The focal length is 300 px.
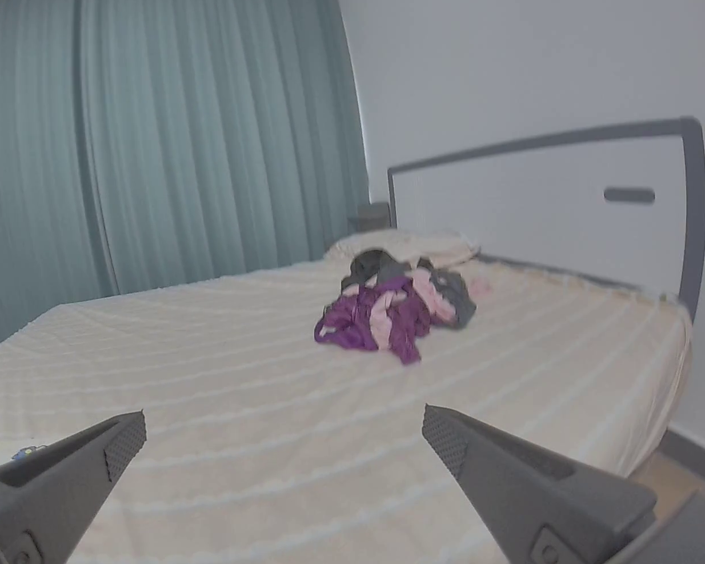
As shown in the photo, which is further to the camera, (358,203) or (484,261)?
(358,203)

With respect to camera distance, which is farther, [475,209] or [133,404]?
[475,209]

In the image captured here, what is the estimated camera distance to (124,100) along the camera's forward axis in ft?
3.90

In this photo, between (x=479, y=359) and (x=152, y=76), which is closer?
(x=479, y=359)

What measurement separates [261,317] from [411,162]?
118.7cm

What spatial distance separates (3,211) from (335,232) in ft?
7.25

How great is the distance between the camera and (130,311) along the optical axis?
94.7 centimetres

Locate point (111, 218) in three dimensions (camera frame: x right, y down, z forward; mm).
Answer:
(-1350, -365, 1300)

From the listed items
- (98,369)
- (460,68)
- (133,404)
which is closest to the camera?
(133,404)

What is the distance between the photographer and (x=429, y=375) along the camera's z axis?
52.5 centimetres

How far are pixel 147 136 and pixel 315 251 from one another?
1.28 meters

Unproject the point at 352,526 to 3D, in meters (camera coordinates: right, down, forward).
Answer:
(0.014, 0.246, 0.257)

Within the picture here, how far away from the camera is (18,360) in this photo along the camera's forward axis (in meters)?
0.50

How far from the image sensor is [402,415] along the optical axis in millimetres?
430

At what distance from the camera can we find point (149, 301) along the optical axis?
105.7cm

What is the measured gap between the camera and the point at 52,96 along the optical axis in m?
0.96

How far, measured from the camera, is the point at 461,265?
1.20 metres

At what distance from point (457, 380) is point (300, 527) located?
1.131 feet

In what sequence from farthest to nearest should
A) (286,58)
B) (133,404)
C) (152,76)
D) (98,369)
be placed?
1. (286,58)
2. (152,76)
3. (98,369)
4. (133,404)

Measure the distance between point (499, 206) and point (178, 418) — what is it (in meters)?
1.22

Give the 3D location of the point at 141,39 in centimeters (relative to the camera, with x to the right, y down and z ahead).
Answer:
(-116.7, -148.4, 113.8)

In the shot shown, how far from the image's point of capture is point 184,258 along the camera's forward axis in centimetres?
153.6

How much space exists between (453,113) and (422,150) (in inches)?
10.76
